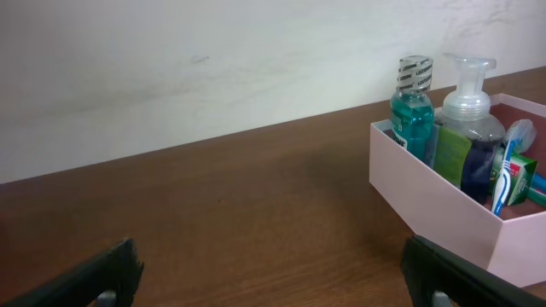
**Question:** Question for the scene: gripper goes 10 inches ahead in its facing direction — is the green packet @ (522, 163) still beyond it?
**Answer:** no

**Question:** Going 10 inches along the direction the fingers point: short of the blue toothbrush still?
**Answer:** no

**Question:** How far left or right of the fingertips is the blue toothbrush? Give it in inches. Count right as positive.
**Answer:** +10.9

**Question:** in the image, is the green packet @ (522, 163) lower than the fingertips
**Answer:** no

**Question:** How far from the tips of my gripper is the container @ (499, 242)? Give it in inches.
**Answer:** 7.7

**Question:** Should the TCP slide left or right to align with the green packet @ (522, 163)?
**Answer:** right

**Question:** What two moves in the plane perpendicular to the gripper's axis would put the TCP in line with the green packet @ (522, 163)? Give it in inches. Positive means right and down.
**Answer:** [+10.5, +2.6]

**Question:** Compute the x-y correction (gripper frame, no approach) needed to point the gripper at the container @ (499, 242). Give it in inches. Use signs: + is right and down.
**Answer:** [+6.4, +2.8]

